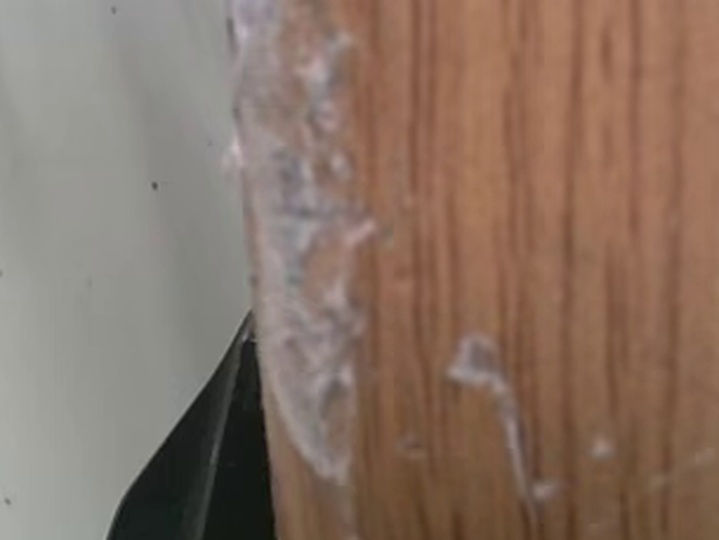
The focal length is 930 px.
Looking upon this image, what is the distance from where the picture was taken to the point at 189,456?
7.5 centimetres

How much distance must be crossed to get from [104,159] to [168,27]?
5.6cm

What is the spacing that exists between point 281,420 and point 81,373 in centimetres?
14.4

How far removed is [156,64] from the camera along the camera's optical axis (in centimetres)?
24.5

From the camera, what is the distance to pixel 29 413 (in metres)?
0.179

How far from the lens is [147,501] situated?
72 mm

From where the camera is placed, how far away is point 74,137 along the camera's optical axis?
8.05 inches

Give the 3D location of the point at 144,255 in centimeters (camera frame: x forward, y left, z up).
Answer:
(22.6, 5.1, 0.3)

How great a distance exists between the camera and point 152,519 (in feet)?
0.230

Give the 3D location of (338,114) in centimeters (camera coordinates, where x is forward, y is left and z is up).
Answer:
(5.8, 0.1, 1.0)

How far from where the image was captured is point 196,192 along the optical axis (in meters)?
0.257

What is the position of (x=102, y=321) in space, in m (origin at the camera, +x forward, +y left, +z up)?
(0.206, 0.056, -0.011)

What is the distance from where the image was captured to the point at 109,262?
8.30 inches

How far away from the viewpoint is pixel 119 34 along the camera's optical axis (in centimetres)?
22.9

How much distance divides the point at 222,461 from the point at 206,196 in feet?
0.641

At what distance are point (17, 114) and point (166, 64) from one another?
6.9 cm
